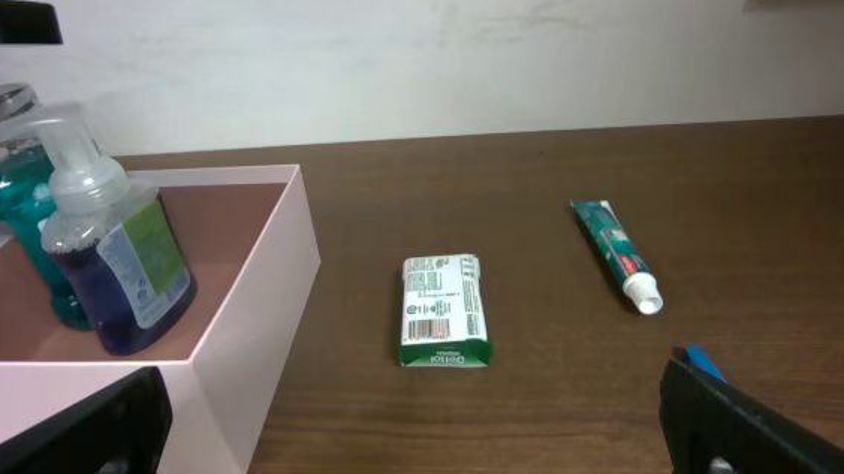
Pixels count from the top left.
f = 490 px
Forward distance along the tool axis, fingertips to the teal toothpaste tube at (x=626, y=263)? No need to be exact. 0.23 m.
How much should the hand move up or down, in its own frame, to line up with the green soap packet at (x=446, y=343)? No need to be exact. Down 0.12 m.
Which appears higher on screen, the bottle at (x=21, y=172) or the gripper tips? The bottle at (x=21, y=172).
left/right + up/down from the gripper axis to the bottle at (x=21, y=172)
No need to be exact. Left 0.24 m; down 0.03 m.
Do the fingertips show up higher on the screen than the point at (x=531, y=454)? Yes.
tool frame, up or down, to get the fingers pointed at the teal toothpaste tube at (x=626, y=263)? Down.
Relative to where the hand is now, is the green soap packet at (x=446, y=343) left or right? Right.
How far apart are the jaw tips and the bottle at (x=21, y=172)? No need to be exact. 0.33 m.
